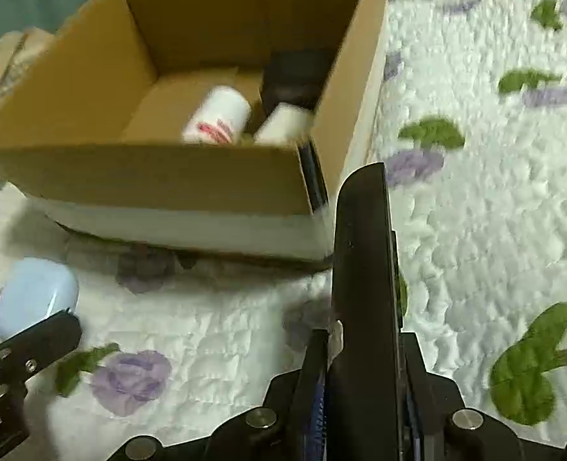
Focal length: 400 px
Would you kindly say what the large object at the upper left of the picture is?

It is a cardboard box.

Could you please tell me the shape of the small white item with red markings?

It looks cylindrical with a rounded end.

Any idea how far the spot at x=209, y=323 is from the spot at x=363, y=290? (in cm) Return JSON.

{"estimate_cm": 12.9}

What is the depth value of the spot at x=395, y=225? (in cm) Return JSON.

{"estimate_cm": 20.1}

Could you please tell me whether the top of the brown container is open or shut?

It is open.

